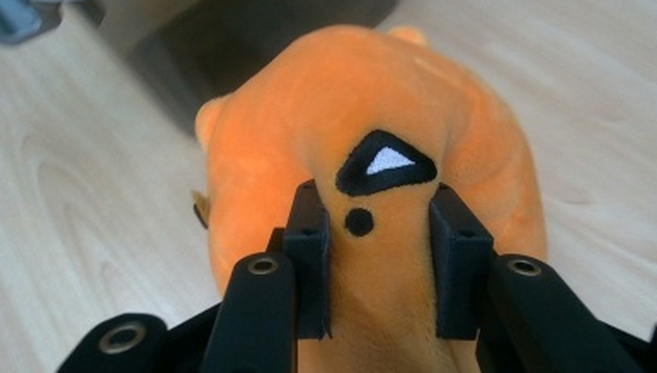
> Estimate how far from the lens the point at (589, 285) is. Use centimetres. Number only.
18.4
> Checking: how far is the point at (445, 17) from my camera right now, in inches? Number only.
10.9
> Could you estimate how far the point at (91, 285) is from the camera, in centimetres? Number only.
20.1
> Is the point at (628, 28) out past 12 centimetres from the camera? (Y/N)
Y
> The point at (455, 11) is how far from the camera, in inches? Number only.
11.0
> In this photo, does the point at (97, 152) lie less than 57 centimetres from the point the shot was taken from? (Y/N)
Y
